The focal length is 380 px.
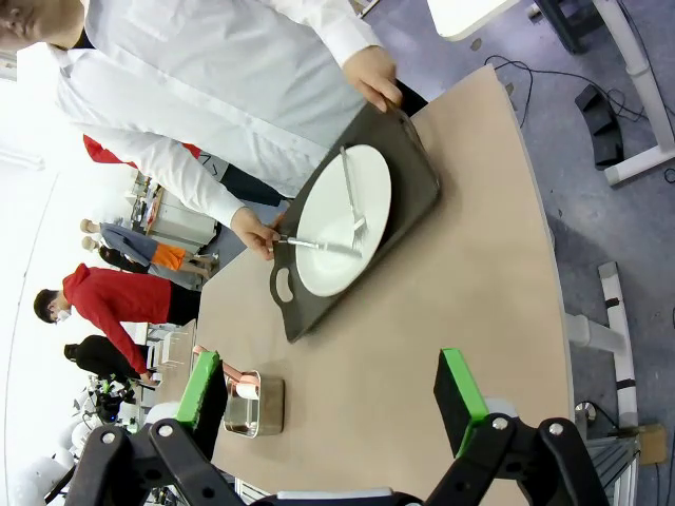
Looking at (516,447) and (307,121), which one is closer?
(516,447)

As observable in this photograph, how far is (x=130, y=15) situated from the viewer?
455mm

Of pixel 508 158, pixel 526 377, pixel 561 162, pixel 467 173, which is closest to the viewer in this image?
pixel 526 377

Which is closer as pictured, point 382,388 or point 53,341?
point 382,388

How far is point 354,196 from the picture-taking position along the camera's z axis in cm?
58.5

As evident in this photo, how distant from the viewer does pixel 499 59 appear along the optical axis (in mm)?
1445

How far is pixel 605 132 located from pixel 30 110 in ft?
18.58

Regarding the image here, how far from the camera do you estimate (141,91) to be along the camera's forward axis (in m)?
0.56

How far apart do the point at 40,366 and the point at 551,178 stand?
4.91 m

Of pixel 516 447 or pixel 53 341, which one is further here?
pixel 53 341

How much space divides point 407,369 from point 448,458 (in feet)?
0.41

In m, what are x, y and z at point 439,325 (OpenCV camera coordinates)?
(0.117, 0.076, 0.430)

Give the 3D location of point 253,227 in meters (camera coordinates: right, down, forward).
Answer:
(-0.172, -0.067, 0.759)

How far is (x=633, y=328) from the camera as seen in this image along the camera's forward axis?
82.1cm

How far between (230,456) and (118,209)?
4.87 metres

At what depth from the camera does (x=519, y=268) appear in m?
0.36

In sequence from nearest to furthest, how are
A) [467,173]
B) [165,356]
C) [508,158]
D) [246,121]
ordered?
[508,158] → [467,173] → [246,121] → [165,356]

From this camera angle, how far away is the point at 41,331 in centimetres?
345.0

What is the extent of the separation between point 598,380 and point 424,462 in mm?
796

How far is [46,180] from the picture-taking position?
394.4 centimetres

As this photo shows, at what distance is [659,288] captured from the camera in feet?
2.55

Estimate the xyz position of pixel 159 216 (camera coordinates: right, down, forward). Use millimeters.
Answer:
(-2060, -503, 4058)

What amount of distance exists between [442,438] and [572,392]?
0.16 m
